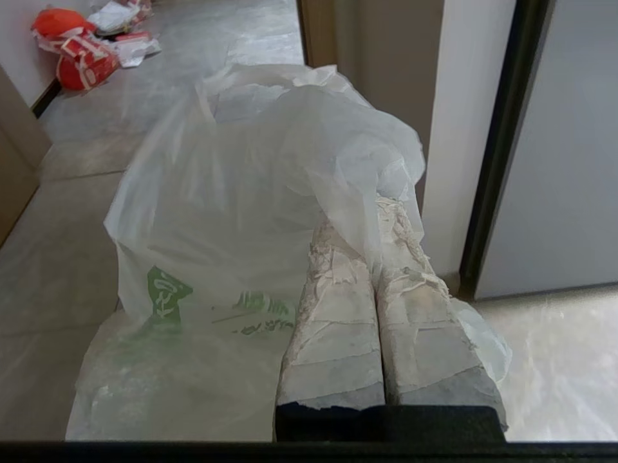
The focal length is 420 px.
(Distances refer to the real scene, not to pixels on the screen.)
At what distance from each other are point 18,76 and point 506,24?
1854mm

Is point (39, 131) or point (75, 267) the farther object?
point (39, 131)

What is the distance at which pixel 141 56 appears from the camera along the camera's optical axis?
80.79 inches

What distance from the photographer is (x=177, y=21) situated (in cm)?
243.6

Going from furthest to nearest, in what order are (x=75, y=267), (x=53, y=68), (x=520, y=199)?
(x=53, y=68) → (x=75, y=267) → (x=520, y=199)

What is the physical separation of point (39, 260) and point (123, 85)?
3.390 feet

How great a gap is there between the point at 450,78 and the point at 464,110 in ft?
0.190

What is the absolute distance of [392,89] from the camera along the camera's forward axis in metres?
0.815

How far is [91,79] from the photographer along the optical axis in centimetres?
187.7

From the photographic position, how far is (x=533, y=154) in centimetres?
60.7

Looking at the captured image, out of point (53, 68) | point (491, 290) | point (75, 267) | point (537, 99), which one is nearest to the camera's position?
point (537, 99)

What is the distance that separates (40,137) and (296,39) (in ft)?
3.979

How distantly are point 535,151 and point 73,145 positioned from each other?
1.543 meters

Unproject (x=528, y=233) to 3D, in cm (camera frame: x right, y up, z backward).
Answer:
(39.7, -0.3, -73.2)

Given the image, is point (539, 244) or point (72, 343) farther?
point (72, 343)

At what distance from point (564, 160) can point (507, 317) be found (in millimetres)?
376

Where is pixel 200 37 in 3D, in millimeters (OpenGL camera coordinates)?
(-568, 1021, -2212)

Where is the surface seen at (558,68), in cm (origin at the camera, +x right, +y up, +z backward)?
(32.1, 21.0, -51.6)

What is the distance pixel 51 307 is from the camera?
3.365 ft

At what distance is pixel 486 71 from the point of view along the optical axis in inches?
22.20

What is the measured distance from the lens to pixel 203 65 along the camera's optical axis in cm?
195.6

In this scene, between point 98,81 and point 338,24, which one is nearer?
point 338,24

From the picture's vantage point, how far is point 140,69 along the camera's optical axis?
1989 mm
